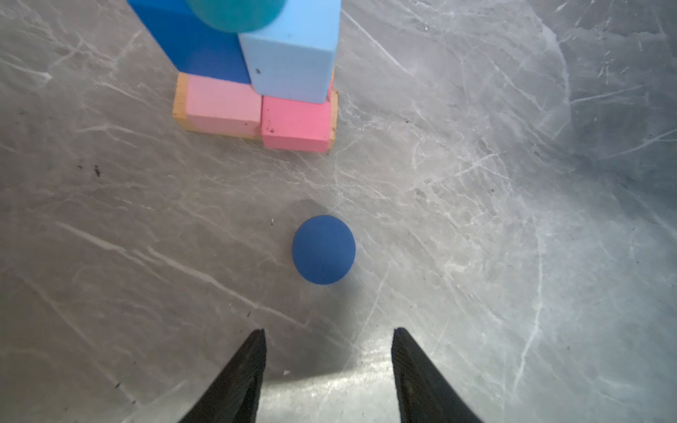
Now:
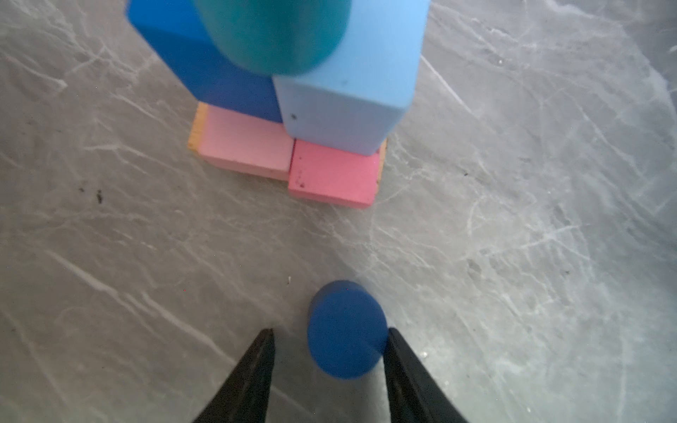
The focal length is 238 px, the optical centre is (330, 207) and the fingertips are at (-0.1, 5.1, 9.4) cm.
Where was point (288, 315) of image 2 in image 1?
[275, 250]
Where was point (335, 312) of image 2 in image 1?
[314, 237]
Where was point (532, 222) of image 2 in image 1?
[463, 154]
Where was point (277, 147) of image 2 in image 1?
[248, 103]
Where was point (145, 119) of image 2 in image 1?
[129, 101]
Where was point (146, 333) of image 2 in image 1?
[155, 279]
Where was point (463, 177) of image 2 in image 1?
[405, 124]
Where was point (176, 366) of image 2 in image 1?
[185, 303]
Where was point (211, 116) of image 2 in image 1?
[191, 84]
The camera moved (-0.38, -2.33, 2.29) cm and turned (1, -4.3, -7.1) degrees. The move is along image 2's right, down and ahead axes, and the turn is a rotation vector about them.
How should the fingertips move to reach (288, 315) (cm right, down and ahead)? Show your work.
Same point in image 1: (275, 250)
Lens distortion: small
Corrected for the turn = (275, 250) rotated by (-1, 4.3, 7.1) degrees = (288, 248)
Shift in y = 248 - 315 = -67 px
Pixels from centre = 248 - 207 = 41 px
Depth = (focal length × move down - pixels from centre × move ahead) / shift = (238 × (-2.33) - 41 × 2.29) / (-67) = (-554.54 - 93.89) / (-67) = -648.43 / (-67) = 9.7 cm
Right of the camera ≈ -1.7 cm
Down from the camera ≈ 4.1 cm
Offset = (right, down, depth) - fingertips = (-1.7, 4.1, 9.7) - (-0.1, 5.1, 9.4) = (-1.6, -1.0, 0.3) cm
Would the fingertips close on that exact spot? maybe
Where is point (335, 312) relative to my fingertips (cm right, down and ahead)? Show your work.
Same point in image 1: (314, 237)
Lens distortion: small
Corrected for the turn = (314, 237) rotated by (-1, 4.3, 7.1) degrees = (328, 240)
Shift in y = 240 - 312 = -72 px
Pixels from centre = 240 - 207 = 33 px
Depth = (focal length × move down - pixels from centre × move ahead) / shift = (238 × (-2.33) - 33 × 2.29) / (-72) = (-554.54 - 75.57) / (-72) = -630.11 / (-72) = 8.8 cm
Right of the camera ≈ 0.2 cm
Down from the camera ≈ 3.6 cm
Offset = (right, down, depth) - fingertips = (0.2, 3.6, 8.8) - (-0.1, 5.1, 9.4) = (0.3, -1.5, -0.6) cm
Would the fingertips close on that exact spot? maybe
